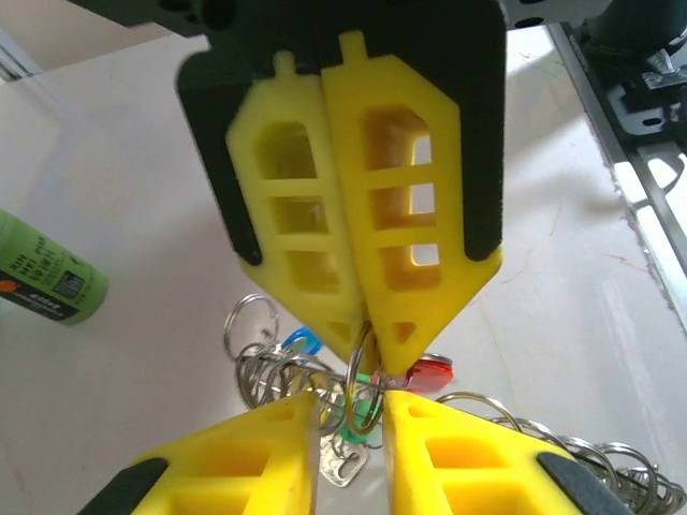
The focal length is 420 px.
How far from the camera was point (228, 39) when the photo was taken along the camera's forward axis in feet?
0.219

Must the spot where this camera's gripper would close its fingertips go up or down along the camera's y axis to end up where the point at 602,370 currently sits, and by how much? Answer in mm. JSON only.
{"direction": "down", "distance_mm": 23}

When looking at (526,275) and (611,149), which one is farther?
(611,149)

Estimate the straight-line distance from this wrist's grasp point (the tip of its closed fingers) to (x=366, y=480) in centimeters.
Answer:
14.4

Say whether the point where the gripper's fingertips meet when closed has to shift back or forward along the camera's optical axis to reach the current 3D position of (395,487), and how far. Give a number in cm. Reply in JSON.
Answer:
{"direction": "back", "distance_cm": 2.4}

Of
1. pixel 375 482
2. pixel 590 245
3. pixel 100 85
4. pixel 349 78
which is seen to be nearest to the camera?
pixel 349 78

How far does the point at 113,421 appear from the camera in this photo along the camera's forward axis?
0.892ft

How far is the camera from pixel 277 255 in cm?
8.3

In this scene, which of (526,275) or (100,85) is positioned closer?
(526,275)

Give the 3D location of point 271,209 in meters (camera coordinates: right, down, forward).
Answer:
(-0.014, -0.009, 0.079)

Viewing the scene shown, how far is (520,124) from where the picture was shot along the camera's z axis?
0.306 meters

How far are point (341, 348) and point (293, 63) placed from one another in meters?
0.056

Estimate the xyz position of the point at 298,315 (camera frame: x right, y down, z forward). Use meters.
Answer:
(-0.010, 0.013, 0.090)

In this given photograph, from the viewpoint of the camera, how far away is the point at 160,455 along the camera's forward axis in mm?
67

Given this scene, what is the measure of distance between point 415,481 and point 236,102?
0.213 ft

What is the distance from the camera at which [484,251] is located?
2.81 inches

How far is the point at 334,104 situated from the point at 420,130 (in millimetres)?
18

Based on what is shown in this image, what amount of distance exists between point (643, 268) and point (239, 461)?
244 mm

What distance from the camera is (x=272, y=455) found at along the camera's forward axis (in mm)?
68

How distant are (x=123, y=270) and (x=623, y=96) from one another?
39.5 cm

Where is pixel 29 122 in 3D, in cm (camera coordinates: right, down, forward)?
(-39.5, -16.8, 52.5)

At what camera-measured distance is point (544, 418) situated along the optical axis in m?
0.206

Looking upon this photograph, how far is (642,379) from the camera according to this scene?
0.204 meters

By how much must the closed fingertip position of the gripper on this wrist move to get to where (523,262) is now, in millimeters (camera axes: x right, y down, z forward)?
(106, -32, 158)

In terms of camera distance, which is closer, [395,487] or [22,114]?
[395,487]

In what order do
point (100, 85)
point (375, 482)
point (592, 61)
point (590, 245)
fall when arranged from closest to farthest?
point (375, 482) < point (590, 245) < point (592, 61) < point (100, 85)

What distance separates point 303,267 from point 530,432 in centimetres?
17.1
